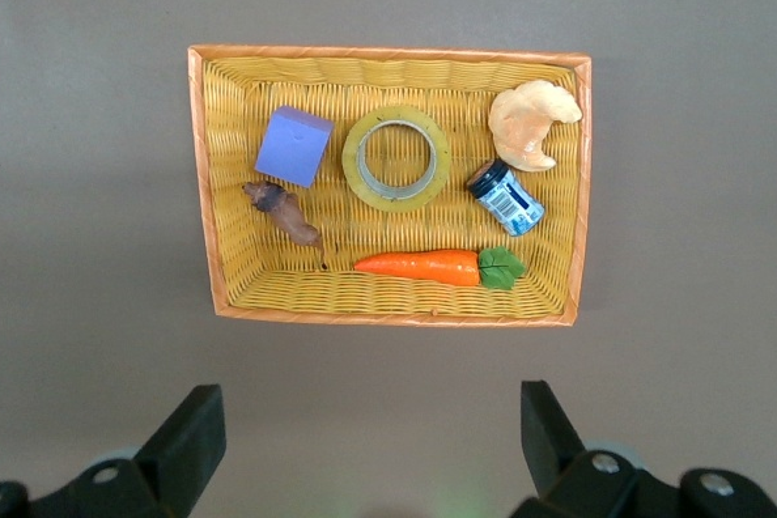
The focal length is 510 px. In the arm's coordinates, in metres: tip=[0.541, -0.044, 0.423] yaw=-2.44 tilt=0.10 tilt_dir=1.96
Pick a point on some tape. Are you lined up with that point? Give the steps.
Tape: pixel (397, 157)
Where the gripper would land: (405, 179)
Error right in the picture ≈ -0.010 m
Error up in the picture ≈ 0.024 m
Picture right, in the arm's axes = (cos(yaw), sin(yaw)) = (cos(-2.44), sin(-2.44)) = (-0.764, -0.645)
Picture up, in the arm's axes = (-sin(yaw), cos(yaw)) = (0.645, -0.764)
Move = error right × picture right + error up × picture up = -0.010 × (-0.764, -0.645) + 0.024 × (0.645, -0.764) = (0.023, -0.012) m
Target = tip + move = (0.541, -0.044) + (0.023, -0.012) = (0.564, -0.056) m
Distance to move = √(0.023² + (-0.012)²) = 0.026 m
Lined up (within 0.02 m)? 0.026 ≥ 0.02, so no
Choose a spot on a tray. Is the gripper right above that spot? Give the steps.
Tray: pixel (378, 56)
Where the gripper would land: (405, 179)
Error right in the picture ≈ -0.023 m
Error up in the picture ≈ 0.129 m
Picture right, in the arm's axes = (cos(yaw), sin(yaw)) = (cos(-2.44), sin(-2.44)) = (-0.764, -0.645)
Picture up, in the arm's axes = (-sin(yaw), cos(yaw)) = (0.645, -0.764)
Move = error right × picture right + error up × picture up = -0.023 × (-0.764, -0.645) + 0.129 × (0.645, -0.764) = (0.101, -0.084) m
Target = tip + move = (0.541, -0.044) + (0.101, -0.084) = (0.642, -0.128) m
Distance to move = √(0.101² + (-0.084)²) = 0.131 m
Lined up (within 0.02 m)? 0.131 ≥ 0.02, so no
